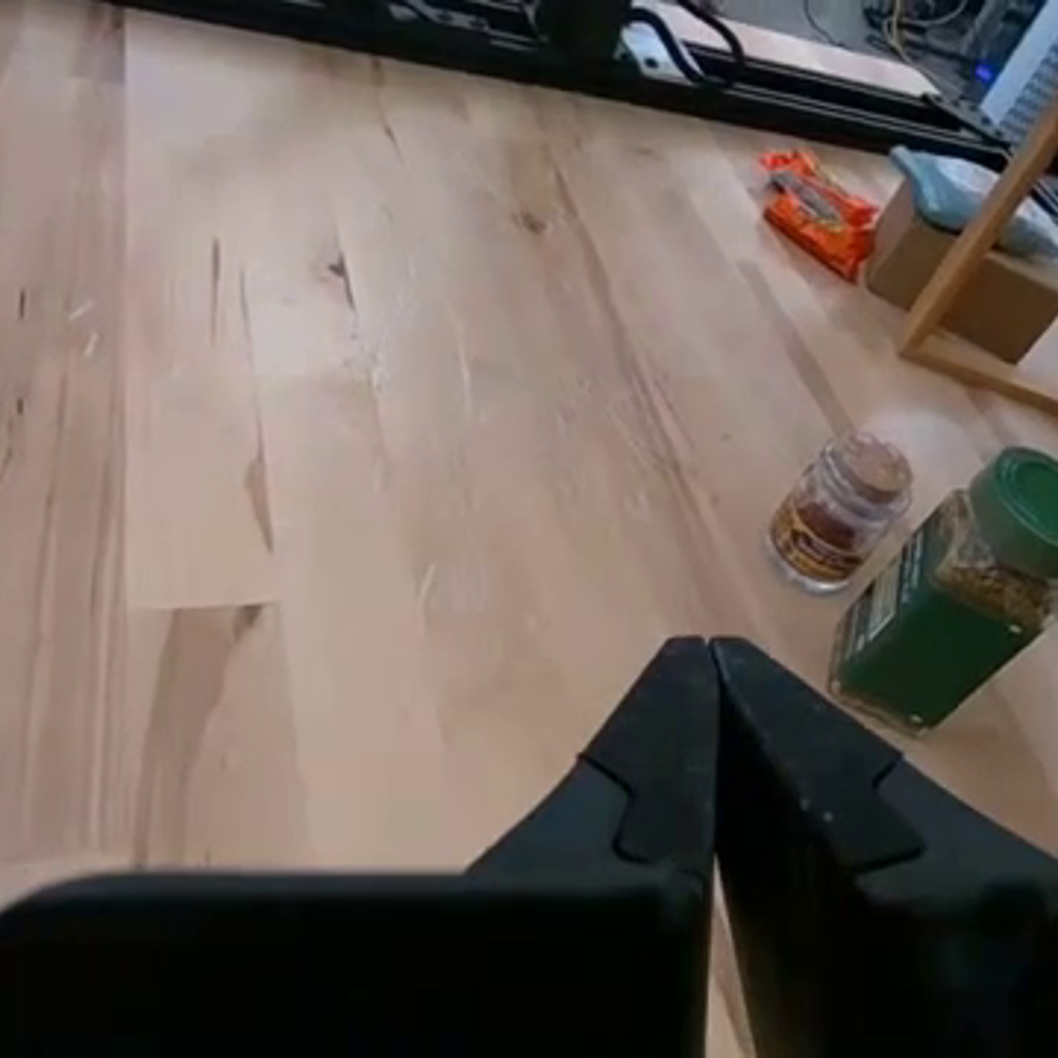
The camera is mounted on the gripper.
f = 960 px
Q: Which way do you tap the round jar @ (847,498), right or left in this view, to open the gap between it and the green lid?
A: Left
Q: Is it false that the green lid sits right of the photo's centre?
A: No
